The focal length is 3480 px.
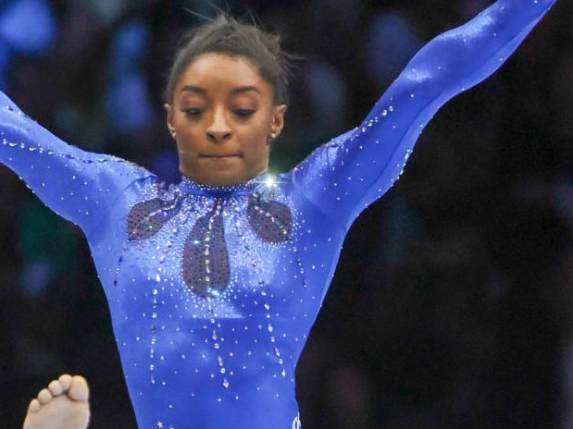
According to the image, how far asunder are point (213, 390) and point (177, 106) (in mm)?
680

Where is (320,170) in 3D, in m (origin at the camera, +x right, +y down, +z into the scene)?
(0.08, -0.10, 7.76)

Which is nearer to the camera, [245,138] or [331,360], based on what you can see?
[245,138]

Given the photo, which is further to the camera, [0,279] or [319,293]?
[0,279]

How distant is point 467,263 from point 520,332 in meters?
0.34

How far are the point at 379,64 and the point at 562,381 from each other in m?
1.58

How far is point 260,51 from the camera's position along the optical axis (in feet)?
25.3

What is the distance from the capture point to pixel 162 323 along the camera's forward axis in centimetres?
743

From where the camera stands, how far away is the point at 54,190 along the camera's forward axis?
7.86m

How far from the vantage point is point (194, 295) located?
7431 millimetres

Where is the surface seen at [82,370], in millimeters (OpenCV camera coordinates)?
(-779, 597, 13301)

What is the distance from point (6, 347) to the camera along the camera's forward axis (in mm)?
13236

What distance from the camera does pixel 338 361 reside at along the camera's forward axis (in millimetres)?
13094

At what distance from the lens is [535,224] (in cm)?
1378

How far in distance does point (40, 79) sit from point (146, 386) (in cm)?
669

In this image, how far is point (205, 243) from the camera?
24.7 ft

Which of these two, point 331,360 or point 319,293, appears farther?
point 331,360

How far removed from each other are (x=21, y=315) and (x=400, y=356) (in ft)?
4.76

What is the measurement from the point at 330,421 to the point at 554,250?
4.48 ft

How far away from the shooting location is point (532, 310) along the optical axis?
13.6 meters

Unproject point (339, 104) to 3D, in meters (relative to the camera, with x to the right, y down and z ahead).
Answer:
(0.21, -0.43, 13.68)
